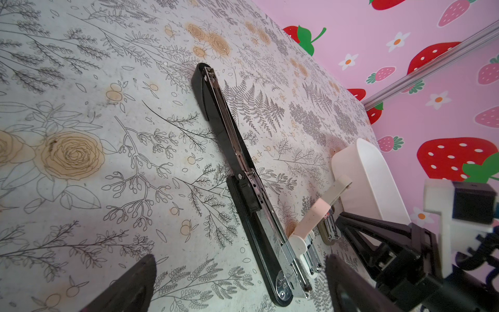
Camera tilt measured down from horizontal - 44°
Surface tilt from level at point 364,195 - 75°
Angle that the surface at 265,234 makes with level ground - 71°
